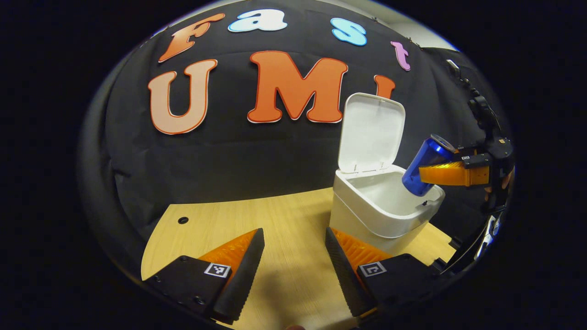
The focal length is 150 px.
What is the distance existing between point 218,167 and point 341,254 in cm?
49.9

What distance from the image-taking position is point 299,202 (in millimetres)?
586

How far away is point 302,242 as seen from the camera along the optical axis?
14.99 inches

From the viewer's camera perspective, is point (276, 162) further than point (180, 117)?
Yes

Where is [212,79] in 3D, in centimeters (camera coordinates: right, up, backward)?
(-24.7, 30.4, -31.5)

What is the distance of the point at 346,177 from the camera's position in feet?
0.979

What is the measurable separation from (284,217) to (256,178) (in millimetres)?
193

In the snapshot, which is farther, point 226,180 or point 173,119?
point 226,180

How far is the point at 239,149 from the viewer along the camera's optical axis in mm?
468

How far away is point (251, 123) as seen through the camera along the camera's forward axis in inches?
17.11

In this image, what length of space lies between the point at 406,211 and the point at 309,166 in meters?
0.402

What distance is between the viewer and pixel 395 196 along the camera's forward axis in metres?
0.321

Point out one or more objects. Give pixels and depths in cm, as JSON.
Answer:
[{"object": "wooden tabletop", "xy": [284, 215], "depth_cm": 50.9}]

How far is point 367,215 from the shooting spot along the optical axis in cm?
20.3

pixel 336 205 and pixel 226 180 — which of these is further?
pixel 226 180

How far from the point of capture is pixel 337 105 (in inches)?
19.17

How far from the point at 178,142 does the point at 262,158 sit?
12.24 inches

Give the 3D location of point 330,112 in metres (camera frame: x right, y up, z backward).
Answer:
(0.135, 0.231, -0.495)
